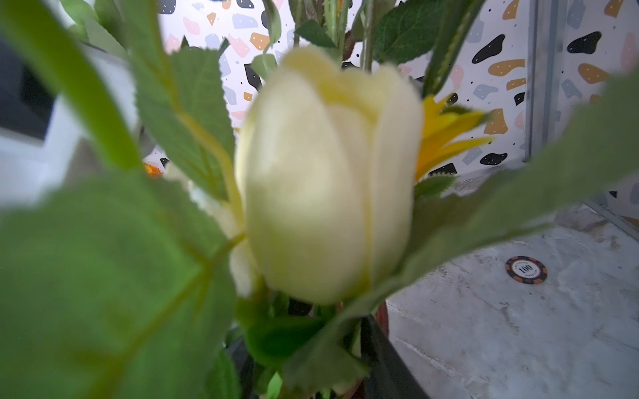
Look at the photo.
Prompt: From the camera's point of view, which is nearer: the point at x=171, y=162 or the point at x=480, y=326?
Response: The point at x=171, y=162

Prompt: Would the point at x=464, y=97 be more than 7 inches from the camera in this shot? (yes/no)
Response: Yes

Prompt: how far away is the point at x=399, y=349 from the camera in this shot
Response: 11.3 inches

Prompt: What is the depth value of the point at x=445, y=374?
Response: 9.8 inches

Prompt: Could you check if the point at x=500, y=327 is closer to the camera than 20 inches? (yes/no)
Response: Yes

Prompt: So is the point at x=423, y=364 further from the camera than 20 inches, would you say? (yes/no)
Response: No

